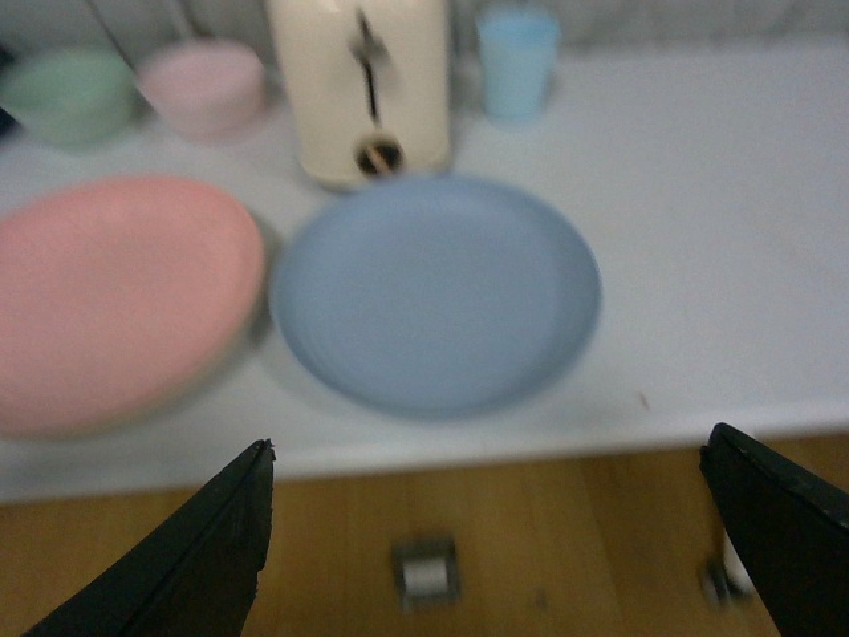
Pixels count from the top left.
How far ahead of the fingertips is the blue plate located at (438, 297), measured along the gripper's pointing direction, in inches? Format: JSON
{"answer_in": 11.5}

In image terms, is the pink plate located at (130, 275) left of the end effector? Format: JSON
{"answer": true}

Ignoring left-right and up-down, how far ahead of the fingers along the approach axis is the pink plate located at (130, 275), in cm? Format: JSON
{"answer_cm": 31.7}

